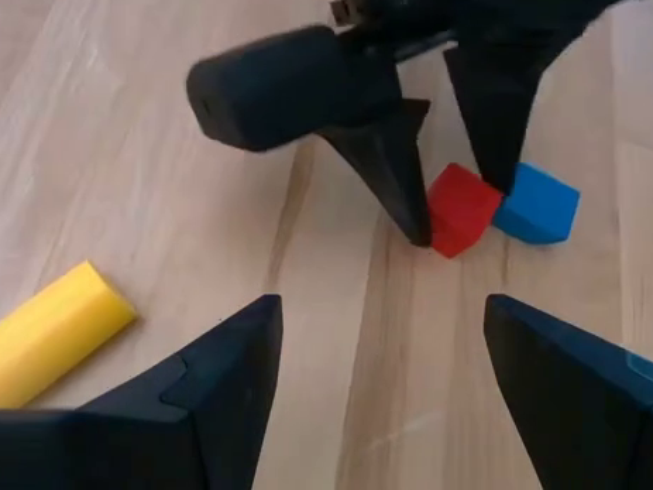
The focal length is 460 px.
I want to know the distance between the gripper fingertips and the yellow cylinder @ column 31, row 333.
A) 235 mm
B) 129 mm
B
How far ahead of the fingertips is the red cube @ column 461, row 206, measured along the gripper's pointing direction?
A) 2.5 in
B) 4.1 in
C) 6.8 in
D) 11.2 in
B
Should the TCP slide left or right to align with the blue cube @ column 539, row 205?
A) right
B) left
A
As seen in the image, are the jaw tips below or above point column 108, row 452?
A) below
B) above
B
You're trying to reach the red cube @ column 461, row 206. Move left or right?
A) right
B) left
A
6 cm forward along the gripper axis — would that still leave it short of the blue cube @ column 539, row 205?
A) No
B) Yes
B
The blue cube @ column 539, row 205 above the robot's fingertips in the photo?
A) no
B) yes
B
